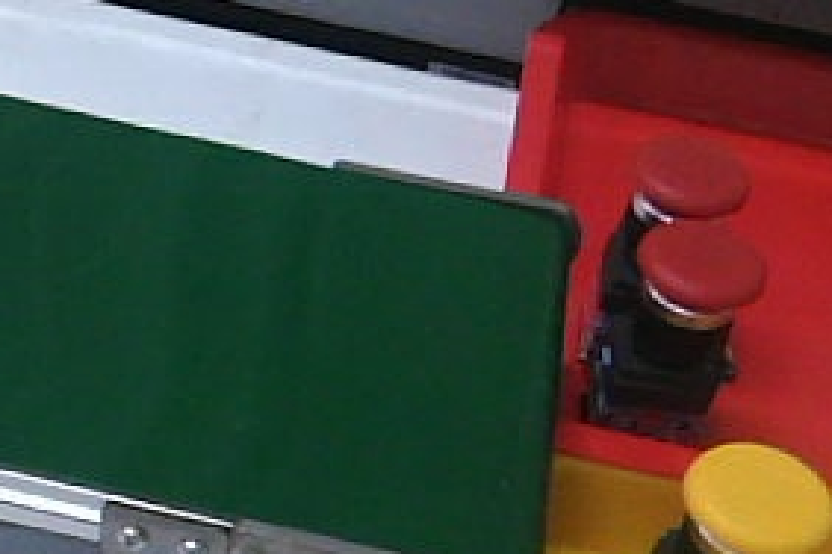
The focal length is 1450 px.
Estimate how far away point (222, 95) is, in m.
0.597
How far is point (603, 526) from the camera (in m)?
0.448
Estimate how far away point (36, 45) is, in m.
0.608
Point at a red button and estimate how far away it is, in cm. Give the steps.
Pixel: (691, 178)
Edge pixels: (638, 176), (747, 176)
Size in pixels = 747 - 638 = 109 px
Physical size ~ 3.4 cm
Distance from the camera = focal length * physical size / size in pixels = 1450 * 3.4 / 109 = 45.2 cm
